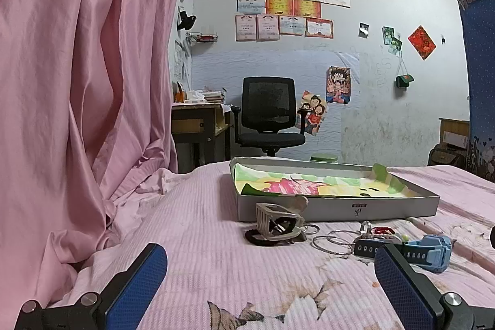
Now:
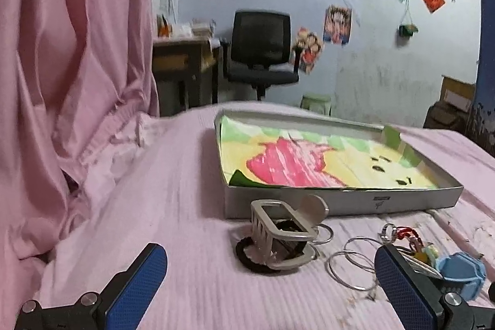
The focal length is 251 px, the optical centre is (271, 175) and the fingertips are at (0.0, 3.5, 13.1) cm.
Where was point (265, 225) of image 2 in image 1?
[264, 211]
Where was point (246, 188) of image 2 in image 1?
[253, 196]
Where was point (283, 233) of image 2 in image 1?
[277, 212]
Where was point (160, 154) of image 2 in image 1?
[185, 189]
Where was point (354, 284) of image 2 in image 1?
[331, 250]
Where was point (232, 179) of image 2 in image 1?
[243, 190]
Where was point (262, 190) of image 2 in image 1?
[264, 197]
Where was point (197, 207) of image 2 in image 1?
[217, 215]
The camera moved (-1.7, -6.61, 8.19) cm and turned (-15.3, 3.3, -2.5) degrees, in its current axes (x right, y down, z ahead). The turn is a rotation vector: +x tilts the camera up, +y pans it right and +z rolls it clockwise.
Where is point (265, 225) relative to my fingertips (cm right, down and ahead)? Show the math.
Match in image 1: (264, 211)
Lens distortion: small
Without the rotation = (264, 211) rotated by (15.3, -3.3, 2.5) degrees = (249, 143)
Parallax in y = 143 − 225 = -82 px
Pixels from centre = 143 − 175 = -32 px
Depth = (focal length × move down − pixels from centre × move ahead) ÷ parallax = (251 × (-6.61) − (-32) × 8.19) ÷ (-82) = (-1659.11 − (-262.08)) ÷ (-82) = -1397.03 ÷ (-82) = 17.0 cm
Right of the camera = (x − centre x) × depth ÷ focal length = (265 − 271) × 17.0 ÷ 251 = -0.4 cm
Down from the camera = (y − centre y) × depth ÷ focal length = (225 − 175) × 17.0 ÷ 251 = 3.4 cm
From the fingertips = (right, down, depth) − fingertips = (-0.4, 3.4, 17.0) − (0.0, 3.5, 13.1) = (-0.4, -0.1, 3.9) cm
Between the fingers? no
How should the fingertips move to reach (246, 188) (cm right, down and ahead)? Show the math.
Match in image 1: (253, 196)
Lens distortion: small
Without the rotation = (253, 196) rotated by (15.3, -3.3, 2.5) degrees = (239, 127)
Parallax in y = 127 − 188 = -61 px
Pixels from centre = 127 − 175 = -48 px
Depth = (focal length × move down − pixels from centre × move ahead) ÷ parallax = (251 × (-6.61) − (-48) × 8.19) ÷ (-61) = (-1659.11 − (-393.12)) ÷ (-61) = -1265.99 ÷ (-61) = 20.8 cm
Right of the camera = (x − centre x) × depth ÷ focal length = (246 − 271) × 20.8 ÷ 251 = -2.1 cm
Down from the camera = (y − centre y) × depth ÷ focal length = (188 − 175) × 20.8 ÷ 251 = 1.1 cm
From the fingertips = (right, down, depth) − fingertips = (-2.1, 1.1, 20.8) − (0.0, 3.5, 13.1) = (-2.1, -2.4, 7.7) cm
Between the fingers? no
